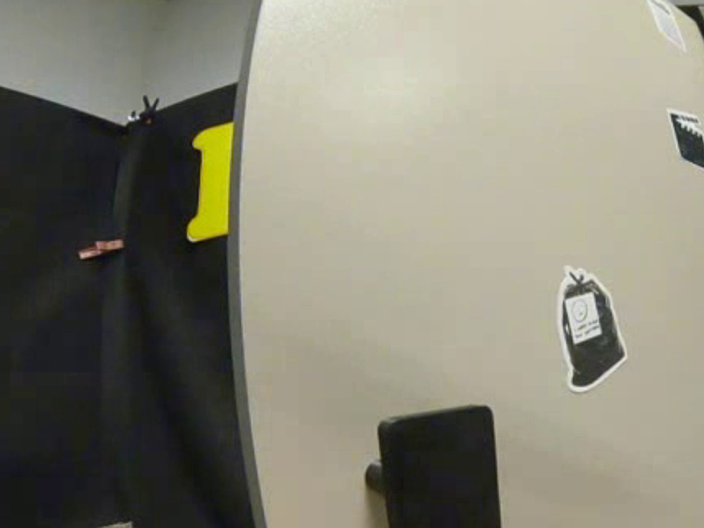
Input: Tell me if the point at [146, 202] is beyond 50 cm from the camera.
Output: Yep
Input: How far is the point at [27, 346] from me, looking through this camera?
Output: Estimated at 87.4 cm.
Input: Need depth of the point at [30, 200] from the camera.
Output: Estimated at 97.6 cm.
Input: Please compute the straight-line distance between the point at [104, 300] and the point at [27, 346].
Output: 21.2 cm or so.
Input: Guess how far the point at [43, 222] is from the lens.
Output: Roughly 99.0 cm.
